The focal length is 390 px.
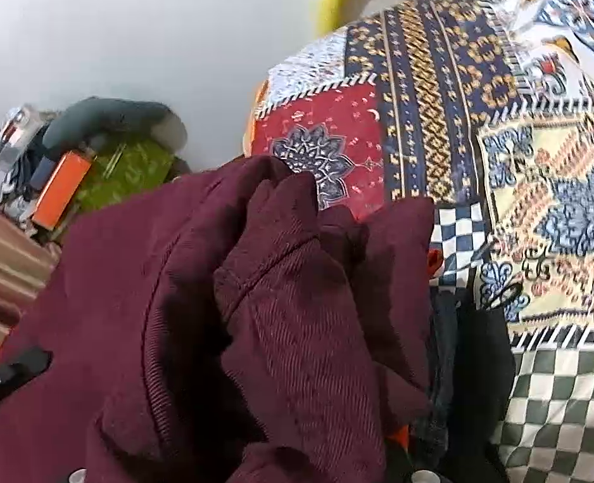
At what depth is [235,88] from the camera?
52.84 inches

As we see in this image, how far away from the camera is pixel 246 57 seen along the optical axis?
122.8 cm

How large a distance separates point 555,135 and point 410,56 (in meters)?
0.19

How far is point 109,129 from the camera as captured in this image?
130.1cm

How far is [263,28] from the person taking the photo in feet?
3.70

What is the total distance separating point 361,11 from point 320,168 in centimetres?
91.9

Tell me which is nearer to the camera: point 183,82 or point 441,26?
point 441,26

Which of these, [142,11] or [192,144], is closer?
[142,11]

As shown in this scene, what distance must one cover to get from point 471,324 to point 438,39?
31.7 centimetres

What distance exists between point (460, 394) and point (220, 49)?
1295mm

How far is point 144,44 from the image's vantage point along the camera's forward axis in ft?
3.88

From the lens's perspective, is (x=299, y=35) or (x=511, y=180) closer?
(x=511, y=180)

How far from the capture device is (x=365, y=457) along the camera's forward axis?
0.252 ft

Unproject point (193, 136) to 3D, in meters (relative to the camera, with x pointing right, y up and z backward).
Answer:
(-0.416, 0.446, -1.550)

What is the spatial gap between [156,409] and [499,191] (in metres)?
0.28

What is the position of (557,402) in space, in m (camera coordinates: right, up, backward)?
(0.141, -0.076, -0.160)

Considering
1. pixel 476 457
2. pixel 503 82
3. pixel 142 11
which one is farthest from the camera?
pixel 142 11

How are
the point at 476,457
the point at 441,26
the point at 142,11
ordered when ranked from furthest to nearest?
the point at 142,11 > the point at 441,26 > the point at 476,457

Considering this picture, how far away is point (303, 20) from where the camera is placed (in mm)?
1092

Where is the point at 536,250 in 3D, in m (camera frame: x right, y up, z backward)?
(0.149, 0.001, -0.210)

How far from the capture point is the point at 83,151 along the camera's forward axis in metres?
1.22

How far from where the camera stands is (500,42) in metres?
0.31

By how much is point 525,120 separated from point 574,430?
24.2 cm
